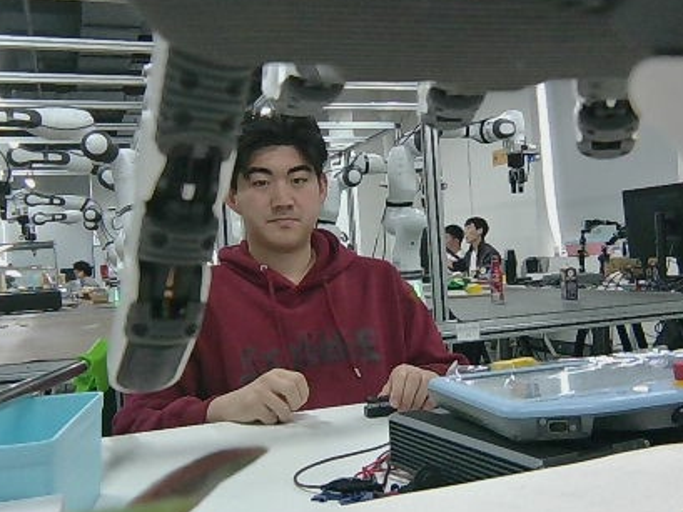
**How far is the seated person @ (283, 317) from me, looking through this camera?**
139.9 centimeters

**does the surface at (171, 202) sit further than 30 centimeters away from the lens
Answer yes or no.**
No

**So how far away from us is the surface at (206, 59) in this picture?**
10.3 centimeters

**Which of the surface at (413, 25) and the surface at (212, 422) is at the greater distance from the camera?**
The surface at (212, 422)

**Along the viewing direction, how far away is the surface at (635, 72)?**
8.7 centimeters

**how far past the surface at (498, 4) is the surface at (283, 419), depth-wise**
99.9 centimeters

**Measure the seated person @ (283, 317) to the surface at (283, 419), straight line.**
33.6 centimeters

